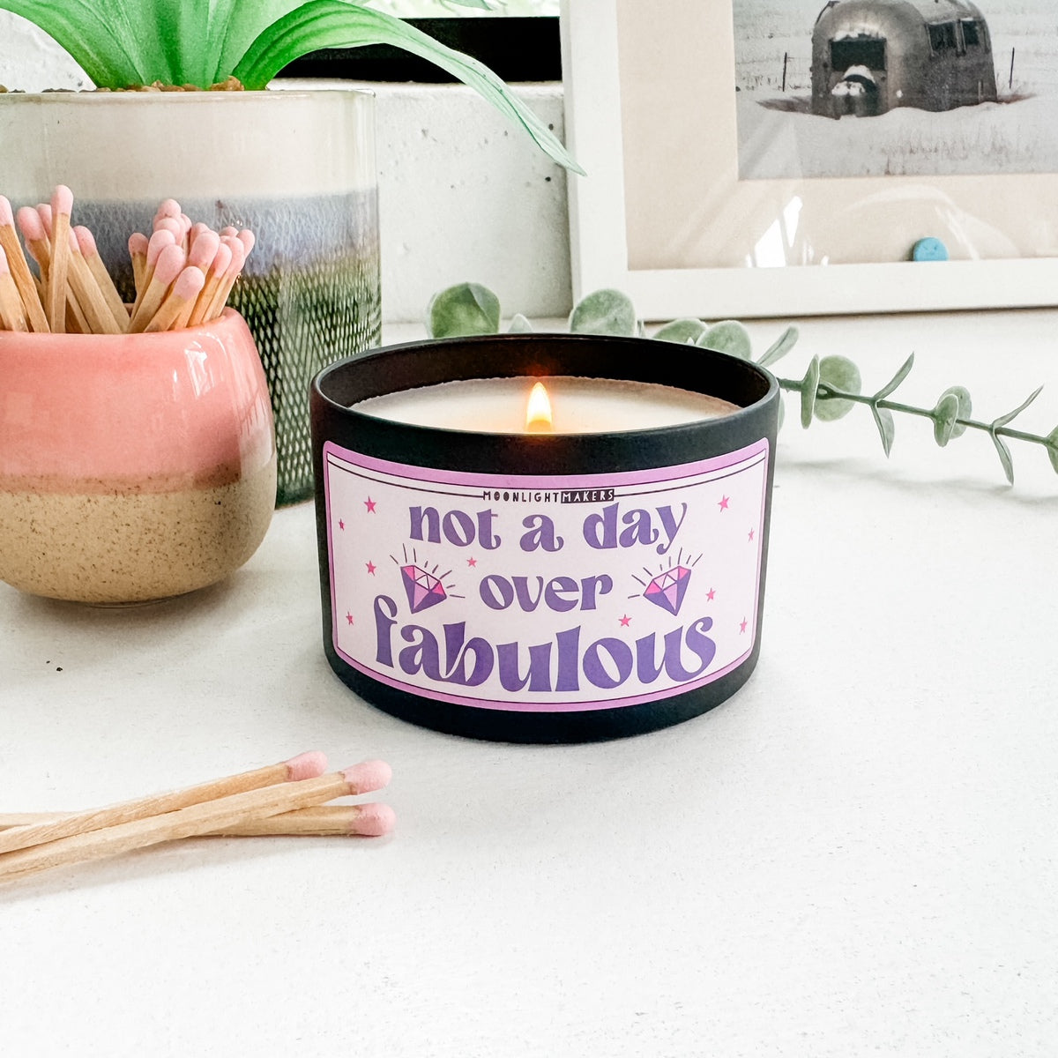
**Estimate how far from the lens the matchstick at [59, 258] is. (Unit: centimeters) Digits only.**
34.6

**Let me know the depth of the green plant leaf at [464, 311]. (Unit: centimeters) Digits only.**
43.8

**Figure out whether the black candle tin at [541, 543] or the lit candle at [562, 398] is nearer the camera.**
black candle tin

**Which is farther out, the point at [287, 698] or the green stem at [912, 411]?**
green stem at [912, 411]

**How much farther away does the point at [1039, 53] sit than the point at [442, 323]? (Unit: centimeters) Digits only.**
14.2

**What is the distance between the camera and the point at [652, 654]? (Unit: centimeters) Digits only.**
31.4

